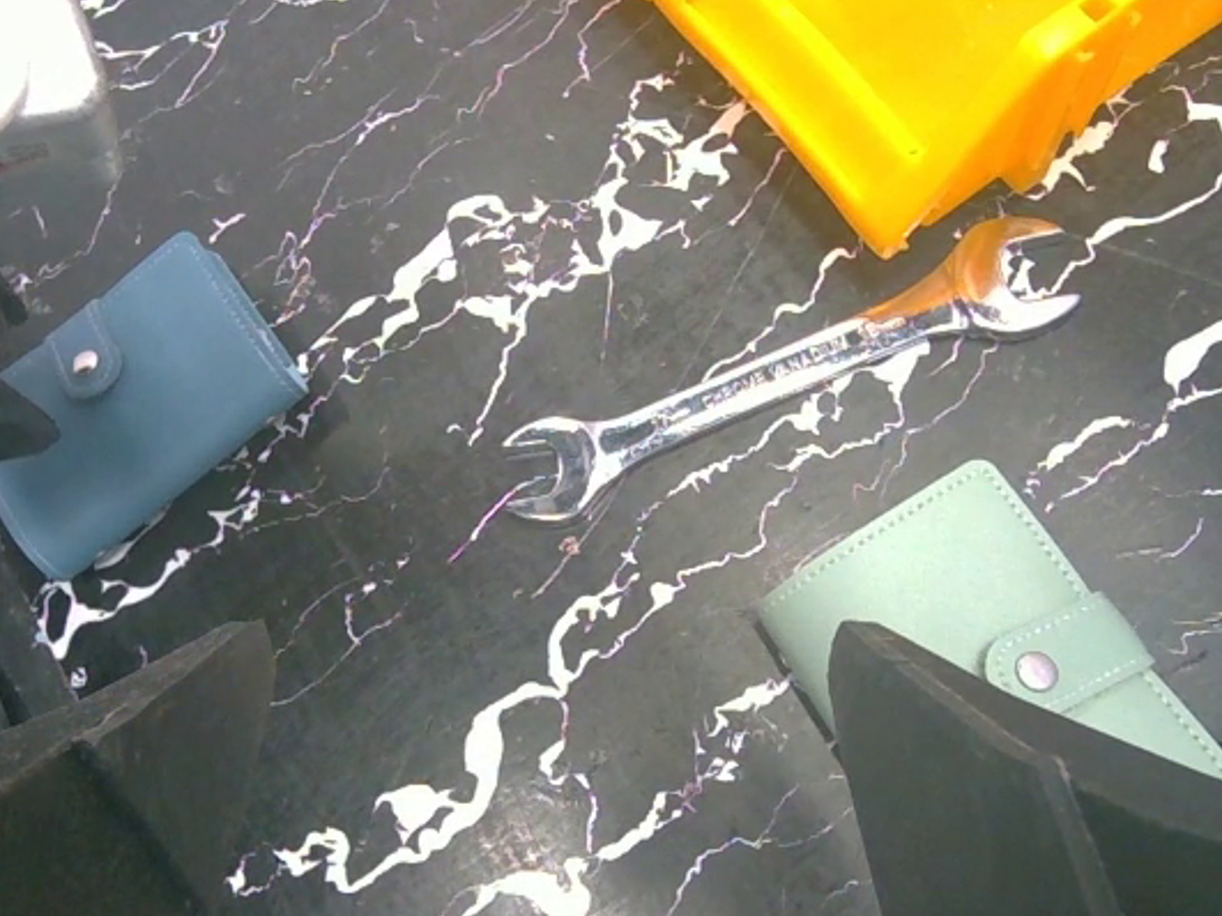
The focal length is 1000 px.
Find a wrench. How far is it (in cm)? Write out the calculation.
Pixel: (970, 302)
Edge pixels: (557, 461), (1024, 273)
Size in the image = sqrt((1024 - 557)^2 + (461 - 273)^2) = 503 px
Physical size ≈ 15.2 cm
Depth = focal length * physical size / size in the image = 1000 * 15.2 / 503 = 30.2 cm
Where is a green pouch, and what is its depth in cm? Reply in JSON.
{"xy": [956, 571], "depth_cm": 25.2}
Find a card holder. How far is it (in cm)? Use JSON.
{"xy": [162, 376], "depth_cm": 32.6}
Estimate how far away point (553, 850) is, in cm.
28.5
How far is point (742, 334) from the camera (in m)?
0.313
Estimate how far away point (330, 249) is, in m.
0.356
